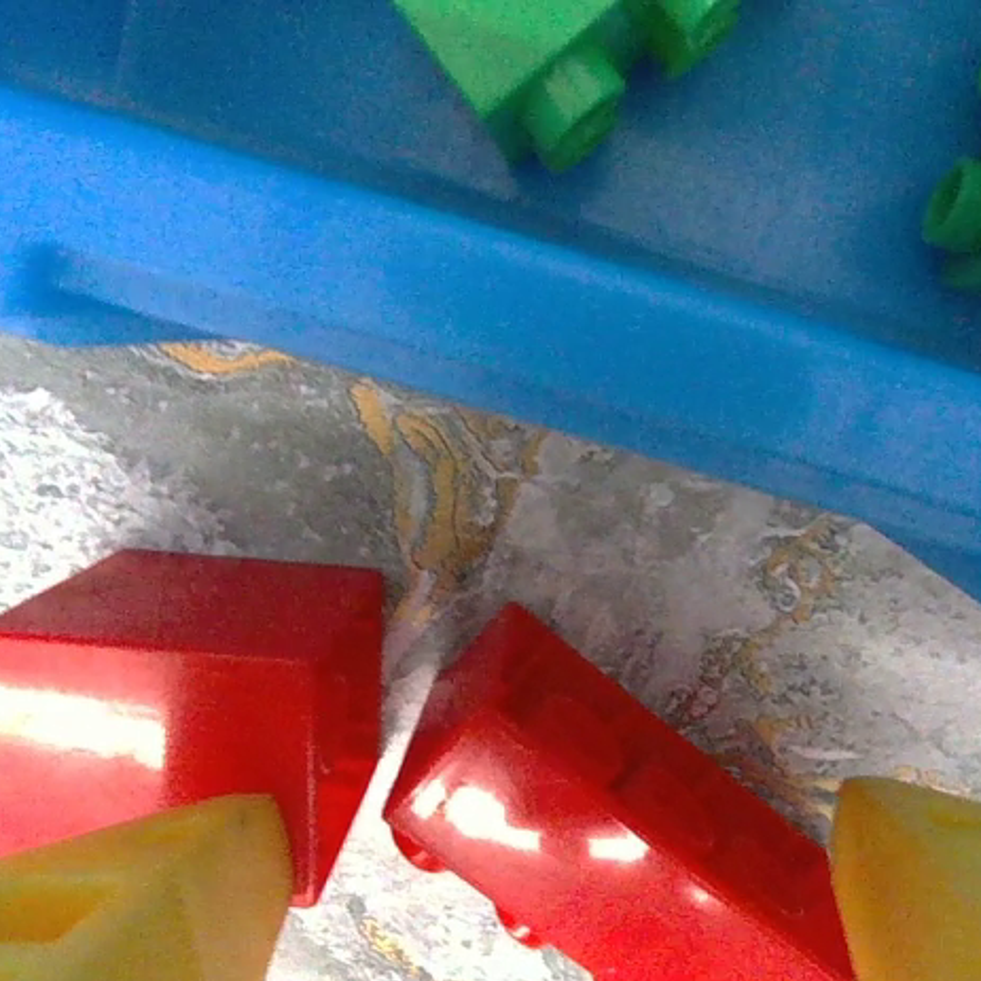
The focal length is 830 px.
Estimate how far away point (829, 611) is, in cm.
11.6
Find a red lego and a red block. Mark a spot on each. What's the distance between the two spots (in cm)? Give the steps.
Red lego: at (615, 846), depth: about 9.1 cm
Red block: at (157, 683), depth: about 9.0 cm
Gap across the image: about 5.3 cm
Depth gap = 9.1 - 9.0 = 0.1 cm
Total distance = sqrt(gap across the image^2 + depth gap^2) = sqrt(5.3^2 + 0.1^2) = 5.3 cm
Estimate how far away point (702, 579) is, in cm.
11.5
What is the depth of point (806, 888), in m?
0.104
